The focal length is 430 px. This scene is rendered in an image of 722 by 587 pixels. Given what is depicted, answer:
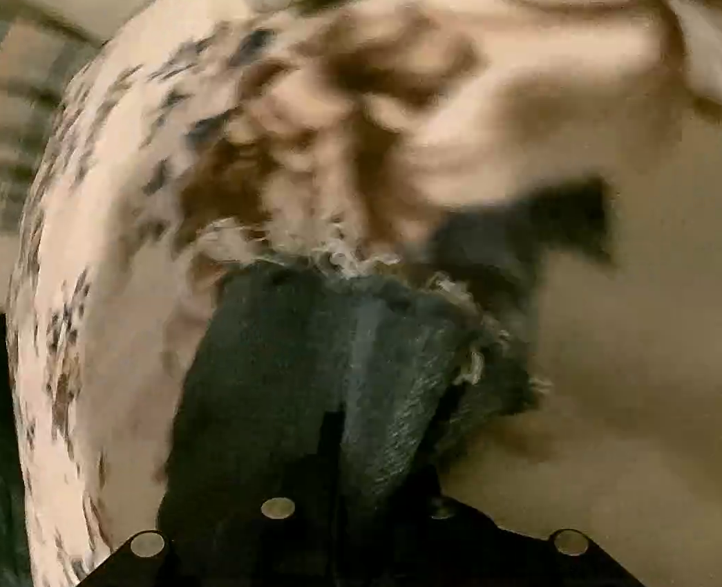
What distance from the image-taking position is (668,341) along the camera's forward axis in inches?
2.88

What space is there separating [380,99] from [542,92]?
53 mm

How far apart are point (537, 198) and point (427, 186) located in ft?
0.100

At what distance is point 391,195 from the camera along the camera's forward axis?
11.8 centimetres

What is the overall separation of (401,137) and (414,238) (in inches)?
1.27

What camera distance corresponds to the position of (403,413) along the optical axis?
91 mm

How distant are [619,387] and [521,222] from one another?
46 mm

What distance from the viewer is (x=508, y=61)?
0.100 m

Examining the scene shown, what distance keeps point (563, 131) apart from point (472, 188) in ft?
0.094

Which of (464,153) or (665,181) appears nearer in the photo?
(665,181)

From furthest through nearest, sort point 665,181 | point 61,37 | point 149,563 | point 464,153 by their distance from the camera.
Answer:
point 61,37, point 464,153, point 665,181, point 149,563

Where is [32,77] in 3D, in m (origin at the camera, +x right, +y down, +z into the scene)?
(-1.122, -0.763, 0.983)

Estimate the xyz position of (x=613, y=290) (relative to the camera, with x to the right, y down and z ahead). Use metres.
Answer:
(0.057, -0.001, 0.083)

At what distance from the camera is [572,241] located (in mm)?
90

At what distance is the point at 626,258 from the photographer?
8.2 cm

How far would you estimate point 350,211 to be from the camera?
0.412ft

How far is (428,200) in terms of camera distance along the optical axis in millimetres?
111

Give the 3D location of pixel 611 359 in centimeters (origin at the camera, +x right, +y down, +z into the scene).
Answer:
(5.5, 1.4, 8.1)

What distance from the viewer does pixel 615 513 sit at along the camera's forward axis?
7.3 cm

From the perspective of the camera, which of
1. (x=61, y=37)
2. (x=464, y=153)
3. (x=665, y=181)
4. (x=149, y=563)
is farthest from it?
(x=61, y=37)

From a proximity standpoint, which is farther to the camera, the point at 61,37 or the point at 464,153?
the point at 61,37

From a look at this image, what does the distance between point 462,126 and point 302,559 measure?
4.28 inches

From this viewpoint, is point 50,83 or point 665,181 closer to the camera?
point 665,181
